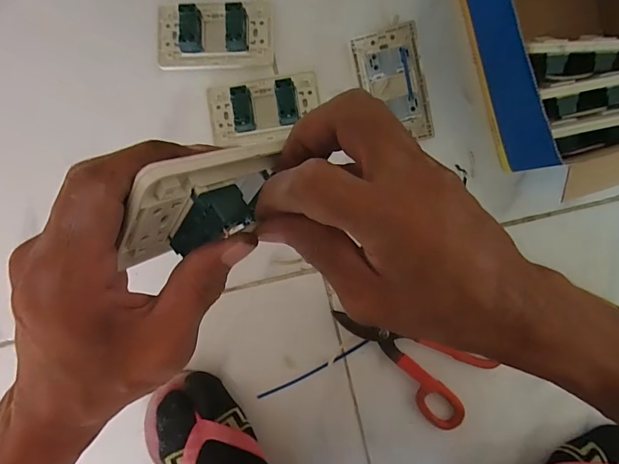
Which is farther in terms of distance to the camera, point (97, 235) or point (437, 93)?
point (437, 93)

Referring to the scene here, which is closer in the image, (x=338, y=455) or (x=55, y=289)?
(x=55, y=289)

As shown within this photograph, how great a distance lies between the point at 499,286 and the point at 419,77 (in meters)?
0.293

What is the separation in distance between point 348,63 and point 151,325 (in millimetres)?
334

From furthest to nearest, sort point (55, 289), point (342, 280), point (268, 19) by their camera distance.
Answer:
point (268, 19) > point (342, 280) > point (55, 289)

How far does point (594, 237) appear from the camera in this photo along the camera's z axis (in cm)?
40.1

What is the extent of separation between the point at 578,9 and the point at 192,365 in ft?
2.148

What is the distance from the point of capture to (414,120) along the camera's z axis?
15.41 inches

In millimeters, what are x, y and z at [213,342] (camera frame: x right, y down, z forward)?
(-109, 125, 429)

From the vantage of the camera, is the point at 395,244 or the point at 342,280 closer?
the point at 395,244

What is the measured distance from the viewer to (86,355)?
5.84 inches

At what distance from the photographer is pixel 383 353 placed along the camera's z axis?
424 millimetres

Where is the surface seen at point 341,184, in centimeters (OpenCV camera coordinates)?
(1.2, -1.8, 14.4)

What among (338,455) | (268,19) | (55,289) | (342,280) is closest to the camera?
(55,289)

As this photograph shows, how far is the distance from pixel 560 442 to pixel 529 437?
0.098ft

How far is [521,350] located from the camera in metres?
0.165

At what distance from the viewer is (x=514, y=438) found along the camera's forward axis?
0.435m

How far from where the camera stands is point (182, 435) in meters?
0.395

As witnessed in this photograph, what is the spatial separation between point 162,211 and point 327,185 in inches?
2.79

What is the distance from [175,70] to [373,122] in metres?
0.315

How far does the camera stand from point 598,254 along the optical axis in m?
0.397

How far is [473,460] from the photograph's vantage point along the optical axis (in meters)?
0.442

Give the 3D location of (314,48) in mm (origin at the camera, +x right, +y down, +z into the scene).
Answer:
(5, -191, 396)
